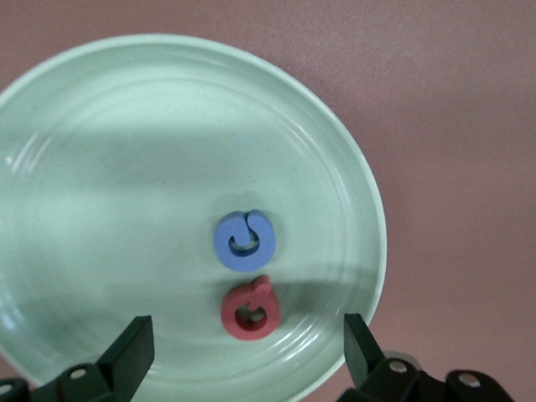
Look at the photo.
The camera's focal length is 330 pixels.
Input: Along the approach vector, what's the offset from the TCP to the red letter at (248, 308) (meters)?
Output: 0.015 m
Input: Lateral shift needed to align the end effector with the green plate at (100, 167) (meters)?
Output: 0.072 m to the left
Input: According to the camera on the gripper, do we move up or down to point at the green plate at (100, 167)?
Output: Up
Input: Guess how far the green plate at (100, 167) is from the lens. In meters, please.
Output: 0.157 m
